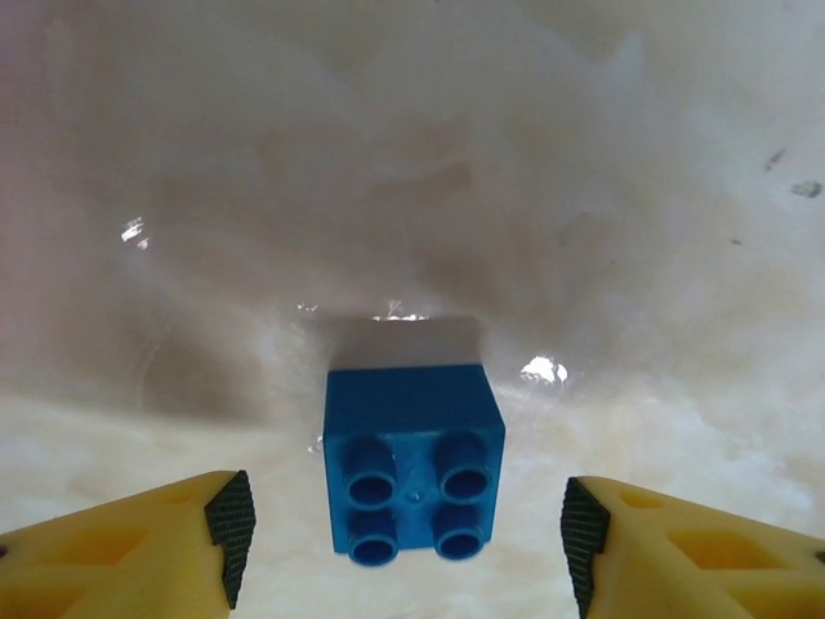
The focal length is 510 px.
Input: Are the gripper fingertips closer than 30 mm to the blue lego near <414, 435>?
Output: Yep.
